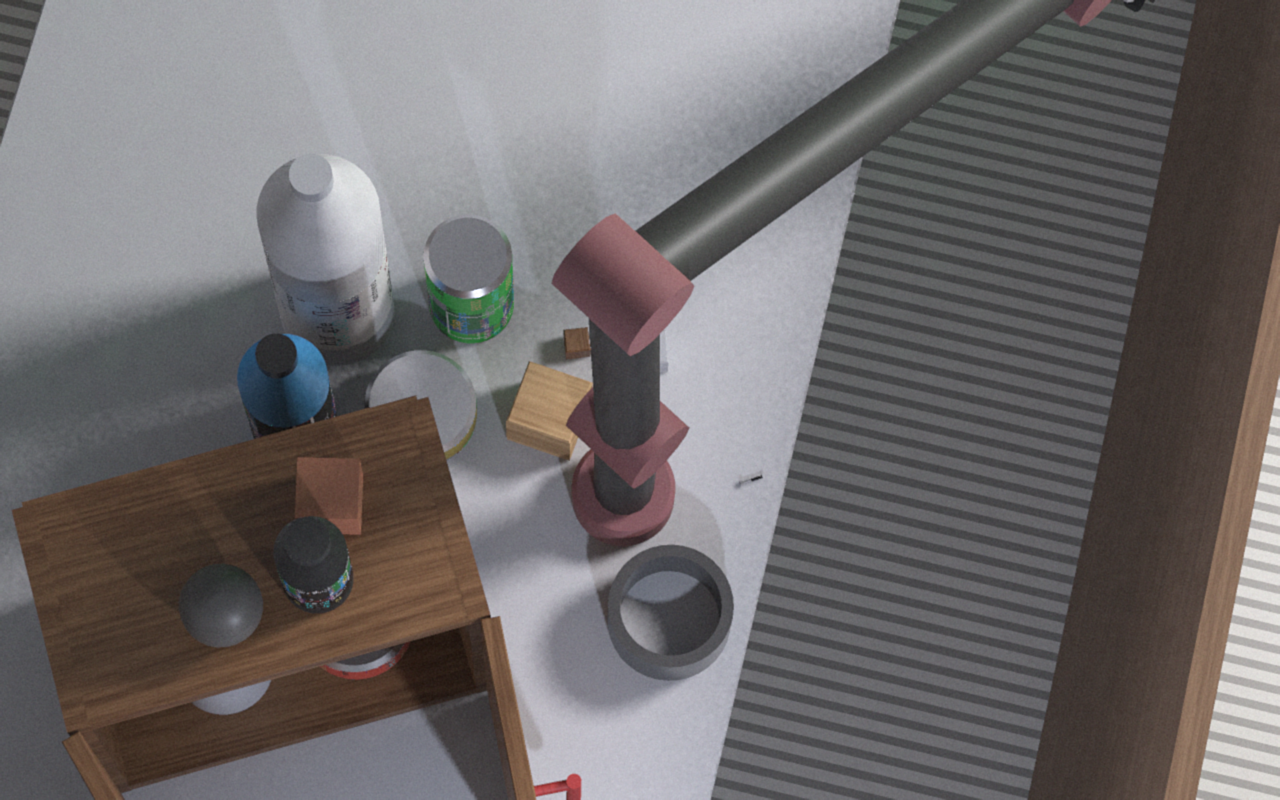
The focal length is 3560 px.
the bottle located at (327, 256) camera range - 2.52 metres
the block located at (576, 343) observed depth - 2.74 metres
the block located at (576, 343) / the bottle located at (327, 256) distance - 0.29 metres
depth at the spot at (288, 159) - 2.80 metres
distance the spot at (1279, 123) to the spot at (288, 159) - 0.77 metres
nearest pick (the spot at (1010, 264), the ball located at (220, 605)) - The ball located at (220, 605)
the ball located at (220, 605)–the spot at (320, 309) distance - 0.31 metres
the spot at (386, 408) range from camera - 2.48 metres
